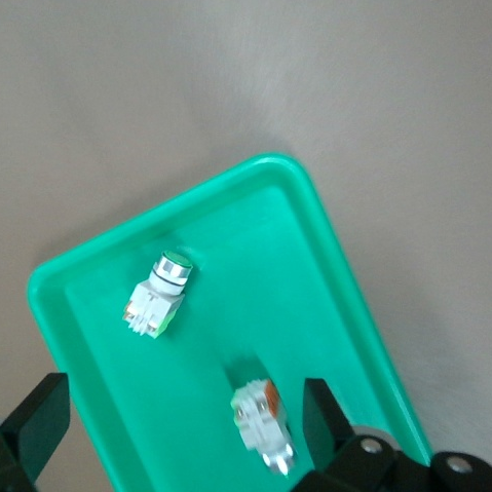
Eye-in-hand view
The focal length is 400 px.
The photo places the green tray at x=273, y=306 at a depth of 0.310 m.
To point right at the green tray, I need to shift 0.058 m right and 0.005 m up.
